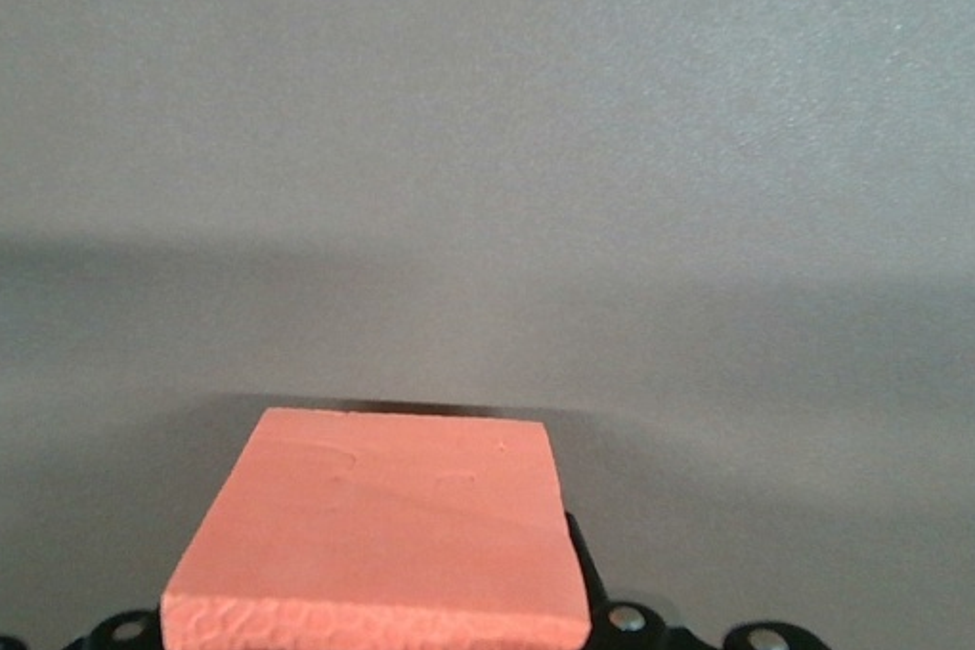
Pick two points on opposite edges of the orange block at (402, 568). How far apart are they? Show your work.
Real size ≈ 5.9 cm
Edges: (178, 568), (578, 568)
Size in pixels = 578 - 178 = 400 px
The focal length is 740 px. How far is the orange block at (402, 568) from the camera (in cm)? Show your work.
Depth = focal length * real size / size in pixels = 740 * 5.9 / 400 = 10.9 cm
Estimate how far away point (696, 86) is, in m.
0.173
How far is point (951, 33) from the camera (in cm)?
17.0
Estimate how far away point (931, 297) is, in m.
0.177
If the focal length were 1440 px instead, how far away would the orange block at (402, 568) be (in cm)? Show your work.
Depth = focal length * real size / size in pixels = 1440 * 5.9 / 400 = 21.2 cm
